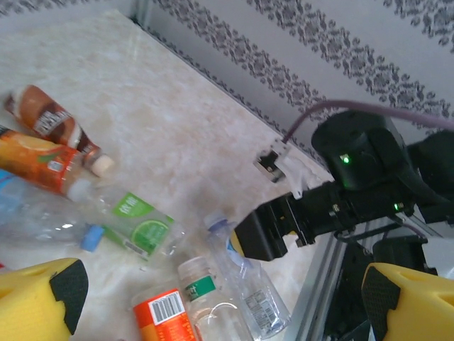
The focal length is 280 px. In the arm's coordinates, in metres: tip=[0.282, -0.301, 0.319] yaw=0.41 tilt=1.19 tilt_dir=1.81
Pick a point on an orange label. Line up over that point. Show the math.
Orange label: pixel (161, 316)
Going straight down, the gripper lands: below the picture
Error right in the picture: about 0.028 m
Error up in the picture: about 0.040 m
Picture right, in the arm's axes = (cos(yaw), sin(yaw)) = (cos(0.41), sin(0.41)) = (0.917, 0.399)
Picture up, in the arm's axes = (-sin(yaw), cos(yaw)) = (-0.399, 0.917)
Move = error right * picture right + error up * picture up = 0.028 * (0.917, 0.399) + 0.040 * (-0.399, 0.917) = (0.010, 0.048) m
Goal = tip + move = (0.282, -0.301) + (0.010, 0.048) = (0.292, -0.253) m
Length of the move = sqrt(0.010^2 + 0.048^2) = 0.049 m
Lined up before moving (within 0.02 m)? 0.049 >= 0.02, so no
